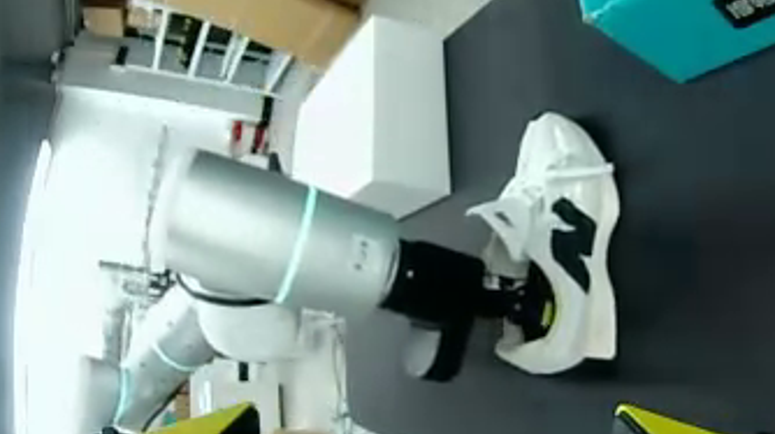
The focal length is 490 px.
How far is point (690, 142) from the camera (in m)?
0.435
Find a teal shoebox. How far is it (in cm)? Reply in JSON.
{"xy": [676, 24], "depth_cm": 35.0}
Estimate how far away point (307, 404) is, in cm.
331.6
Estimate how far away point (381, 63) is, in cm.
74.2
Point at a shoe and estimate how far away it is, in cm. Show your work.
Pixel: (553, 217)
Opposite edges: (528, 127), (576, 364)
Apparent span = sqrt((576 - 528)**2 + (364 - 127)**2) = 242 px
True span ~ 26.3 cm
Distance = focal length * true span / apparent span = 490 * 26.3 / 242 = 53.3 cm
